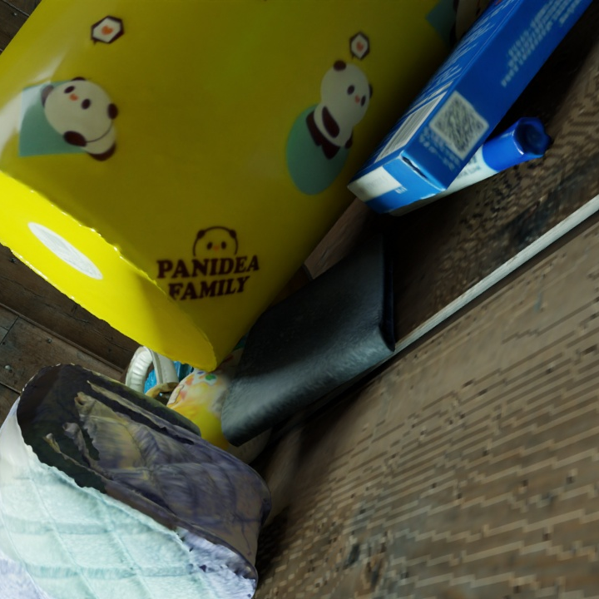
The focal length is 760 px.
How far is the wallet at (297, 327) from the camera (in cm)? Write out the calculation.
Opposite edges: (221, 411), (391, 293)
Real size: about 10.8 cm
Size in the image = sqrt((391 - 221)^2 + (411 - 293)^2) = 207 px
Distance = focal length * real size / size in the image = 760 * 10.8 / 207 = 39.7 cm
